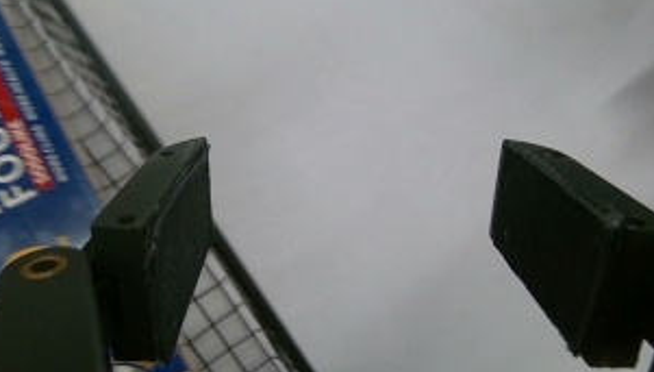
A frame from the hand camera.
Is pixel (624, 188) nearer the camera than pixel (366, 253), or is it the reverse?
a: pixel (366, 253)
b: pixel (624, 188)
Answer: a
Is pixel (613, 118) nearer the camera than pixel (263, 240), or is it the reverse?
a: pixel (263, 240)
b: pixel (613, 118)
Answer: a
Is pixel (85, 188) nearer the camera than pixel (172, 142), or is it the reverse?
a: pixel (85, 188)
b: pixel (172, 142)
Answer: a
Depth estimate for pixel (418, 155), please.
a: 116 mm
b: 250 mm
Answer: b
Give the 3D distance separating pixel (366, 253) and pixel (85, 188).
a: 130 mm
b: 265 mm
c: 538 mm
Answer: a
